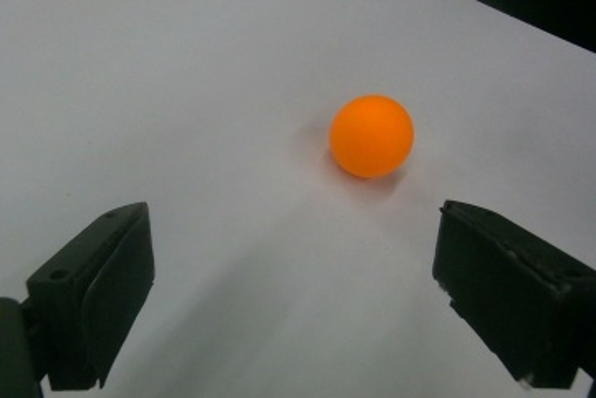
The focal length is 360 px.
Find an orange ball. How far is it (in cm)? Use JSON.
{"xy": [371, 140], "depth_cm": 16.3}
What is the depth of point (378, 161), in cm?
16.7
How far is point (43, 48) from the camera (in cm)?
20.9
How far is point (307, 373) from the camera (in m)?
0.128
